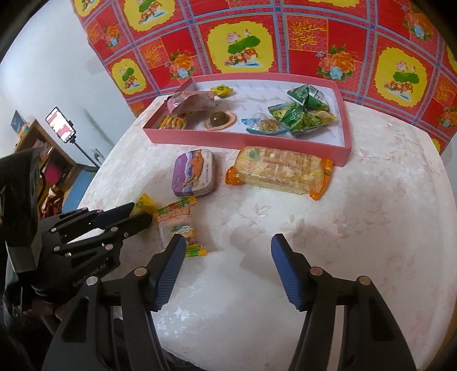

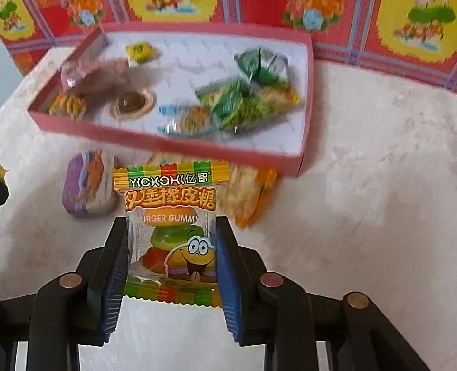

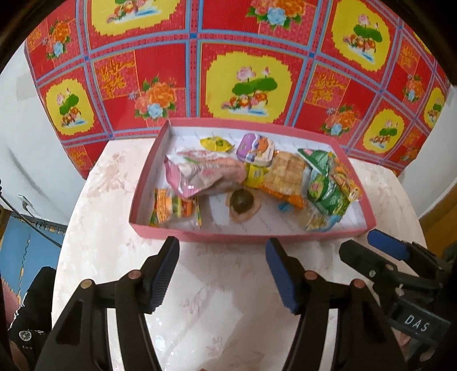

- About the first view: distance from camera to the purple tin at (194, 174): 0.18 m
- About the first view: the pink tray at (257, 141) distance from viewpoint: 0.18 m
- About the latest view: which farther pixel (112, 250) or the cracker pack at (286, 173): the cracker pack at (286, 173)
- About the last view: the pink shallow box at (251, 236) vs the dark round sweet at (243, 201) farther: the dark round sweet
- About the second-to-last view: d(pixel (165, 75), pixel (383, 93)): 0.25 m
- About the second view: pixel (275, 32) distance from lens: 0.29 m
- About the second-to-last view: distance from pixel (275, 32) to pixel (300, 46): 0.03 m
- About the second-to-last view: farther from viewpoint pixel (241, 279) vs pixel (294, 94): pixel (294, 94)
